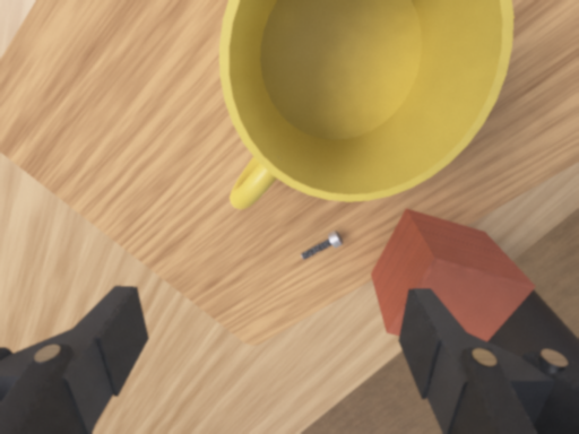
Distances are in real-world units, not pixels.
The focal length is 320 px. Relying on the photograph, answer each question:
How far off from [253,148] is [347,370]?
257 millimetres

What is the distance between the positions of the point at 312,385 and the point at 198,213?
8.20 inches

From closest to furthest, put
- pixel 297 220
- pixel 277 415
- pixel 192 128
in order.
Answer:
pixel 192 128 → pixel 297 220 → pixel 277 415

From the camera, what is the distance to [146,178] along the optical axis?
0.21 metres

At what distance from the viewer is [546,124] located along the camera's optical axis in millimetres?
185

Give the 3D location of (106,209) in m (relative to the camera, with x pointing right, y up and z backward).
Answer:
(-0.130, 0.005, -0.227)

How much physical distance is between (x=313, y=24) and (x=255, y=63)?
3.8 cm

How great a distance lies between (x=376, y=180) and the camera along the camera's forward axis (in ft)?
0.43

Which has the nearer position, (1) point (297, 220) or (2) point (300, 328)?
(1) point (297, 220)

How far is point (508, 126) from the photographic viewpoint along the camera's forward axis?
0.610 feet

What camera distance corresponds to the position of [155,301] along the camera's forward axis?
0.881ft

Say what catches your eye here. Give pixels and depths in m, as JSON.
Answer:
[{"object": "mug", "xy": [359, 89], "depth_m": 0.177}, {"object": "bolt", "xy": [323, 244], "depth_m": 0.223}, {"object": "cube", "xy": [449, 272], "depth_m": 0.167}]

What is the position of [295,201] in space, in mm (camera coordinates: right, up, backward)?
(4, 10, -217)

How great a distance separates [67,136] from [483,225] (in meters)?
0.28

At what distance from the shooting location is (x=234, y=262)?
24.4 cm

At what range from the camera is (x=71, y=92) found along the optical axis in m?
0.19

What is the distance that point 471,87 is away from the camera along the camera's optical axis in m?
0.12

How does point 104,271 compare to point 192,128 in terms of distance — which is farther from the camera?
point 104,271
